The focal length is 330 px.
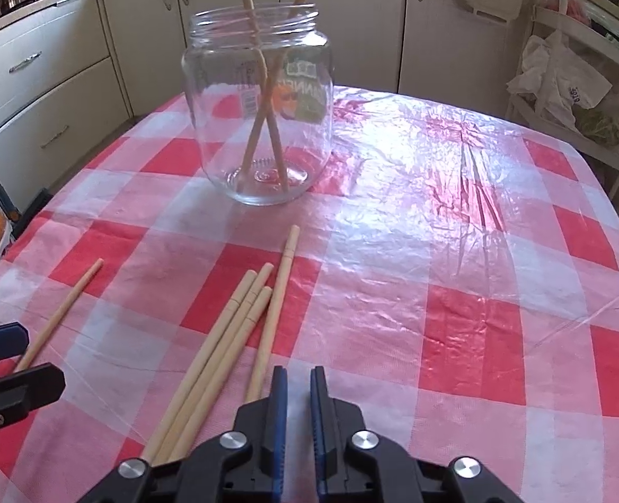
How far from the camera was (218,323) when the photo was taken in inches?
5.46

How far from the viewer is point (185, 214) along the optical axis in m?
0.20

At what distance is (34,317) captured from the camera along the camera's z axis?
0.463 feet

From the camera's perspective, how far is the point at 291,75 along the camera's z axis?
0.458 ft

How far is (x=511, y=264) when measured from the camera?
0.548ft

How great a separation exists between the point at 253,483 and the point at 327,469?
18 millimetres

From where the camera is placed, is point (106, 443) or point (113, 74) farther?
point (113, 74)

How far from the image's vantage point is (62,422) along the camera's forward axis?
0.337 ft

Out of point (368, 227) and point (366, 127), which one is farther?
point (366, 127)

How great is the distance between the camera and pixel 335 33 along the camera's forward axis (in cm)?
82.8

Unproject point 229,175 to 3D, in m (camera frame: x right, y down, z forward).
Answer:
(-0.047, -0.046, 0.188)

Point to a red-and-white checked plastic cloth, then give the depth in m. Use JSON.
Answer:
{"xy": [471, 283], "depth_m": 0.158}

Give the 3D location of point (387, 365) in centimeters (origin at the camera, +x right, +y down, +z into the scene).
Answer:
(3.3, 4.7, 12.9)

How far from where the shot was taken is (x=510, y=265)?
16.6 cm

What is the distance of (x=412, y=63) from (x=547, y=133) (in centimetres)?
43.4

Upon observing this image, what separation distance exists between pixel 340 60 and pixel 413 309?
0.98 m

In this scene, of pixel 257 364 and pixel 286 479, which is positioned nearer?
pixel 286 479

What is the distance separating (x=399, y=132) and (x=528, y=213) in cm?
13.0
